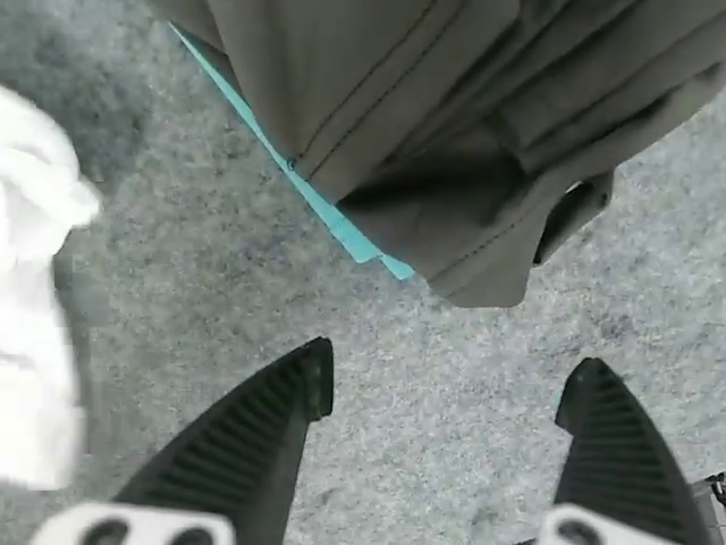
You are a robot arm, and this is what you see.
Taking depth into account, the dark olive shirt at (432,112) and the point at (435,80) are 0.4 inches apart.
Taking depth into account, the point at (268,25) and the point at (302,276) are 4.0 inches apart.
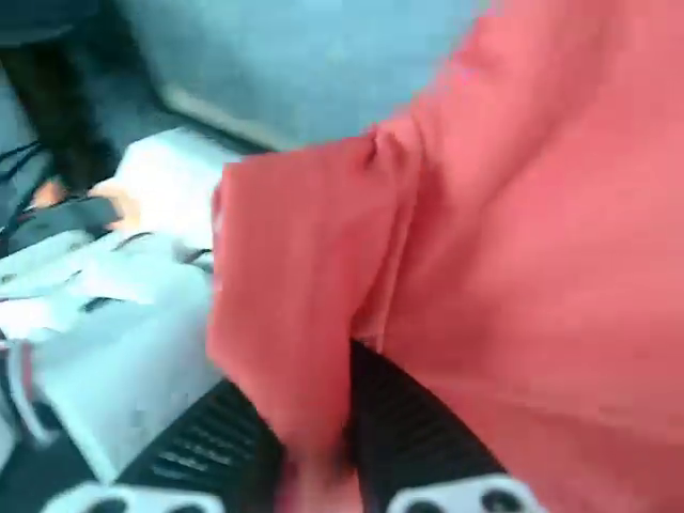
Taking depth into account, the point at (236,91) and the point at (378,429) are 4.8 inches apart.
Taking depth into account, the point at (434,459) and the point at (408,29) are 4.2 inches apart.
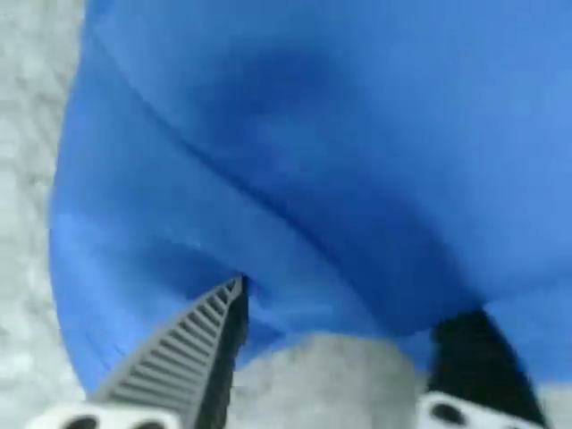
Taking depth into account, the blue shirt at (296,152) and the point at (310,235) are 1.1 inches apart.
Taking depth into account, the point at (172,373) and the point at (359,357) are 3.5 inches apart.
